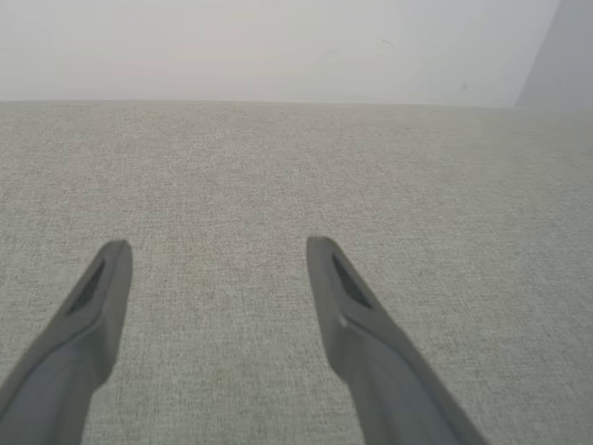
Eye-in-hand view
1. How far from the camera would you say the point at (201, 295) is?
22.7 centimeters
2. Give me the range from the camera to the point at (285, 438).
18.4 centimeters
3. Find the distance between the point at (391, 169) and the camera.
34.6 centimeters
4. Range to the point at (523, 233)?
30.3 centimeters
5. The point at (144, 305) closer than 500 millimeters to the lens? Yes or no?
Yes
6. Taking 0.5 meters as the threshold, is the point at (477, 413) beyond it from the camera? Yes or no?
No
